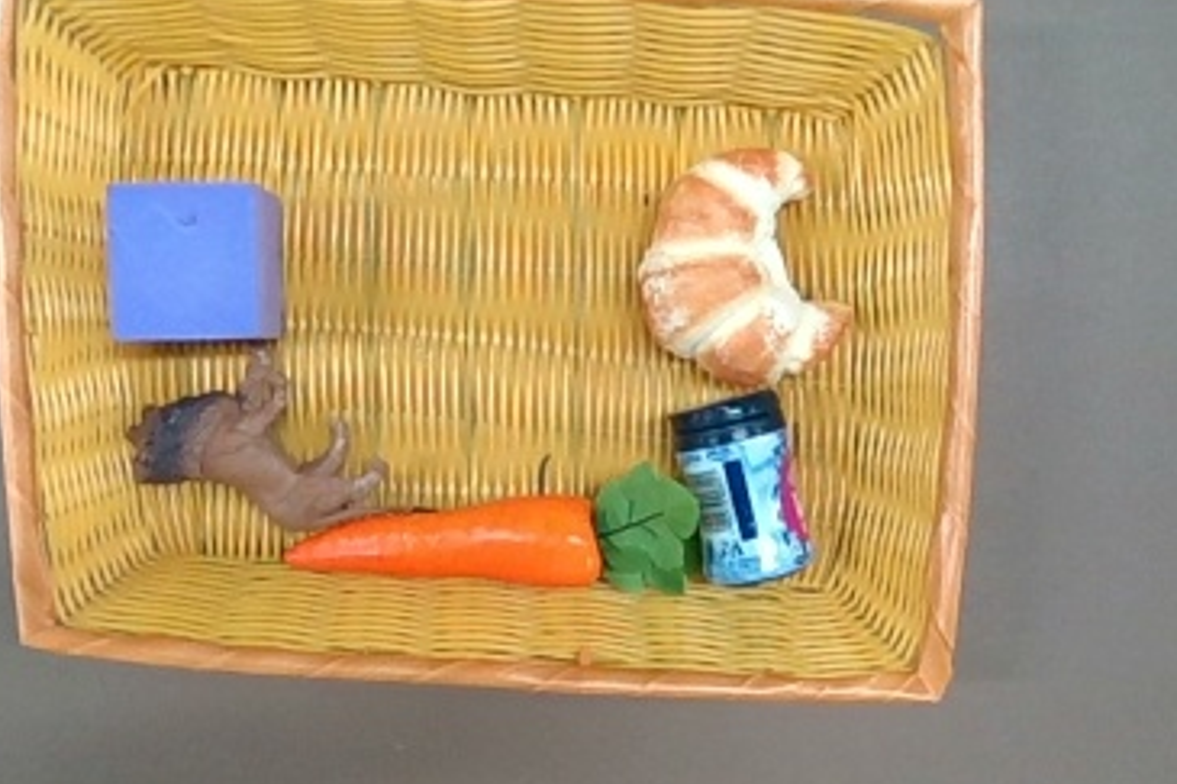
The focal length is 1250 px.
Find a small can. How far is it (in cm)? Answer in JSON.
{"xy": [733, 443], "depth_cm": 52.4}
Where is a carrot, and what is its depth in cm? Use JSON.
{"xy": [530, 540], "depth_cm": 54.2}
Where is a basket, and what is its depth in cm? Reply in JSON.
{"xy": [465, 130], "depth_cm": 54.6}
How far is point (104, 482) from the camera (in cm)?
54.7
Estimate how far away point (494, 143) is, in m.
0.55
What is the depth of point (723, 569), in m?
0.53
